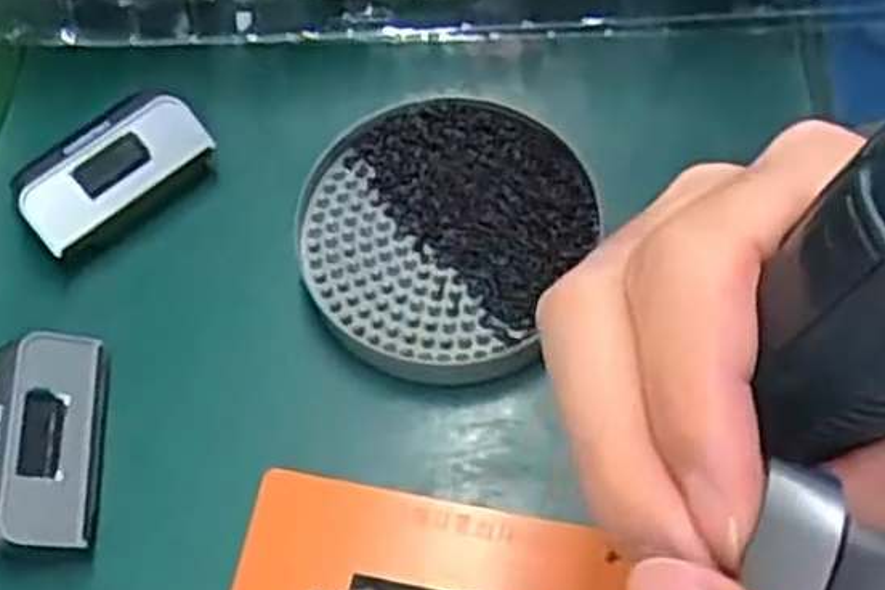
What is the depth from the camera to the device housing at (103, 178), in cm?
43.3
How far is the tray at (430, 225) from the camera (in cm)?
41.8
